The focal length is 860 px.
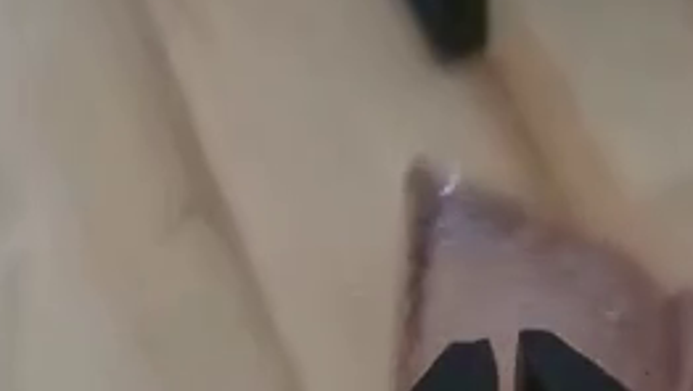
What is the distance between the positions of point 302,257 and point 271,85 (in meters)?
0.05

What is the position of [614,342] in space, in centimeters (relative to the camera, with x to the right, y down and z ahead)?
(6.4, 3.5, 19.8)

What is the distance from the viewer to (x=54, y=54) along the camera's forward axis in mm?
257

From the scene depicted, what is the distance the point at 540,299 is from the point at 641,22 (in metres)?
0.08

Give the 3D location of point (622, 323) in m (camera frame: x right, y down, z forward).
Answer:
(0.066, 0.031, 0.199)

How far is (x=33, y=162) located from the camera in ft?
0.81

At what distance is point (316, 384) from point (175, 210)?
0.200ft

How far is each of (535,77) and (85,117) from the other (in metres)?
0.12

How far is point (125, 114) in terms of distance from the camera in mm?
245

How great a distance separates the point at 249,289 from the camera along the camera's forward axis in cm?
22.0

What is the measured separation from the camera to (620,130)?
21.6 centimetres

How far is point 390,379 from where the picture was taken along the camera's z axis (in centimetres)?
20.6

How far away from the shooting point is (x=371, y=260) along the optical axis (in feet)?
0.71

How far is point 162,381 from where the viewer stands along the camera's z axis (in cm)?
21.7

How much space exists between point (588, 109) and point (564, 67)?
0.01 m

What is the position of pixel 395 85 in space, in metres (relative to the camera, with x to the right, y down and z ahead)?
(0.014, -0.029, 0.233)

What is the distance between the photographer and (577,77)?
0.22 meters
